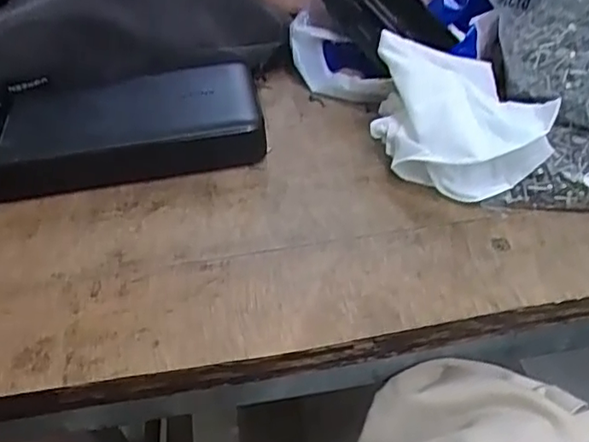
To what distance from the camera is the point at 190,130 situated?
0.304 meters

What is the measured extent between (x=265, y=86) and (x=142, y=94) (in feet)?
0.247

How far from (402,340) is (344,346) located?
0.023 metres

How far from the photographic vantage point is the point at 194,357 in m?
0.226

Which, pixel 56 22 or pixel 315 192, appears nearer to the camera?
pixel 315 192

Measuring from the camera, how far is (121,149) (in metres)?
0.299

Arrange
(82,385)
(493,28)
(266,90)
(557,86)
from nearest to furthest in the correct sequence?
(82,385) → (557,86) → (493,28) → (266,90)

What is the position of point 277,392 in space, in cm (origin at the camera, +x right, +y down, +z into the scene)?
(-0.8, 7.8, 28.1)

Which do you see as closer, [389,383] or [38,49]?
[389,383]

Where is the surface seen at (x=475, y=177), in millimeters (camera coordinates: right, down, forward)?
(82, -20, 278)

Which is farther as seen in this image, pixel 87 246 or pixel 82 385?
pixel 87 246

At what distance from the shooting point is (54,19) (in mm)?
330

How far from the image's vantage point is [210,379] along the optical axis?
23.0cm

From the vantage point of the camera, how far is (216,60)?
1.141ft

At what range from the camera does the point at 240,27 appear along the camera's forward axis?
36.7 cm

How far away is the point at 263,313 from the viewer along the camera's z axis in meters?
0.242

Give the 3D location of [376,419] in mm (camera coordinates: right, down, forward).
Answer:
(36, 88, 274)

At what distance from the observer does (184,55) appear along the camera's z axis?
1.143 ft

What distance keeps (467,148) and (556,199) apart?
0.049 meters

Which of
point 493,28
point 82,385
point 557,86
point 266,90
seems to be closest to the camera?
point 82,385

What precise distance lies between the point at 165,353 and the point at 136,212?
8.7 cm

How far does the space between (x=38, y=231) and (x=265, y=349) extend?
0.434ft
